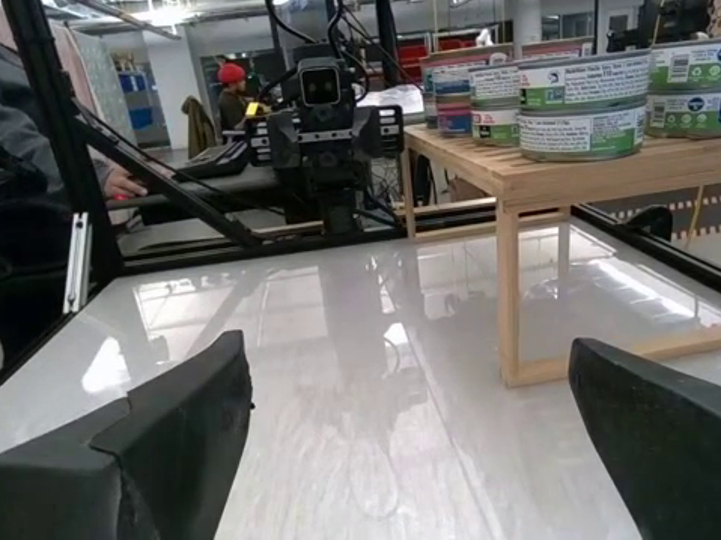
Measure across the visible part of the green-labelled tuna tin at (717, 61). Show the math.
True span ≈ 3.4 cm
Opposite edges: (716, 39), (720, 86)
Span in the image = √((720 − 716)² + (86 − 39)²) = 47 px
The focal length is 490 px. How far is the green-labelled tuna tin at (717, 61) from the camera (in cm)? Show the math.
Distance = focal length × true span / span in the image = 490 × 3.4 / 47 = 35.4 cm
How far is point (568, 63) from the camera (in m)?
0.328
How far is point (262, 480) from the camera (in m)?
0.301
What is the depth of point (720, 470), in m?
0.067
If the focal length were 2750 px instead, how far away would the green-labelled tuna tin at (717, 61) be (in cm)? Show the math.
Distance = focal length × true span / span in the image = 2750 × 3.4 / 47 = 198.9 cm
